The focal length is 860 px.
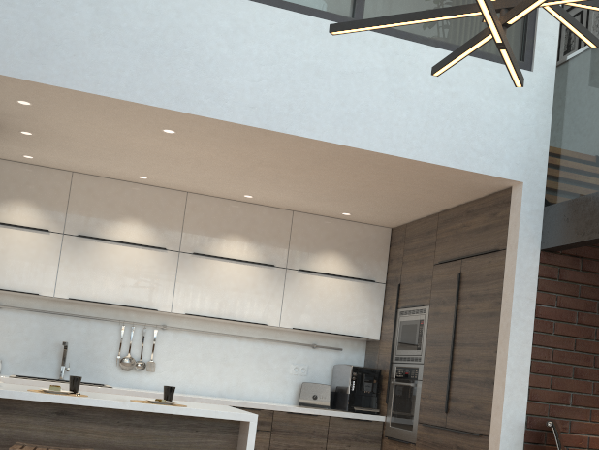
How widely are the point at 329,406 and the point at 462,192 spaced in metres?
2.27

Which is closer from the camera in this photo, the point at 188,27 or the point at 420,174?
the point at 188,27

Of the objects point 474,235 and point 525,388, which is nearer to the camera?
point 525,388

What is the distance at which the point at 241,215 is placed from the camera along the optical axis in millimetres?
6837

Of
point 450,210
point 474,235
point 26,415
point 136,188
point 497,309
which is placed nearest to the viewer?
point 26,415

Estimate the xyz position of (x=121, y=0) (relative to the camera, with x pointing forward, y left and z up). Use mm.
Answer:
(4666, 934, 1178)

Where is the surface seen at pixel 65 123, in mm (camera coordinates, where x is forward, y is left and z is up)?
(5205, 1383, 595)

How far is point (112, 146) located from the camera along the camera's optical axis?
5623mm

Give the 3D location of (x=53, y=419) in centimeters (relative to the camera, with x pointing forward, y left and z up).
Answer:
(448, 128, -101)

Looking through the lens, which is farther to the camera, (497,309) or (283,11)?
(497,309)

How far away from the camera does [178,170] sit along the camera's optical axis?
6044 millimetres

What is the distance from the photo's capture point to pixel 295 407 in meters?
6.45

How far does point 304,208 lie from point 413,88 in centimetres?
199

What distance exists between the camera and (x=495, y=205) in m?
5.50

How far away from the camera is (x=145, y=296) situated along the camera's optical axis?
6540mm

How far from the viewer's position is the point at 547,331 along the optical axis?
5.12 metres

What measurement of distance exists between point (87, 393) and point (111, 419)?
38cm

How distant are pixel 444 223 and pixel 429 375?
3.62 ft

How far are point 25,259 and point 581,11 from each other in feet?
16.5

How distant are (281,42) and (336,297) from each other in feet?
8.72

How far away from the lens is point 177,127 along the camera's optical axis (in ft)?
16.3

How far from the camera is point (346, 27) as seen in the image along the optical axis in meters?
2.56

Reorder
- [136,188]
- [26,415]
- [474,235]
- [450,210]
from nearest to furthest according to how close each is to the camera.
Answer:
[26,415]
[474,235]
[450,210]
[136,188]
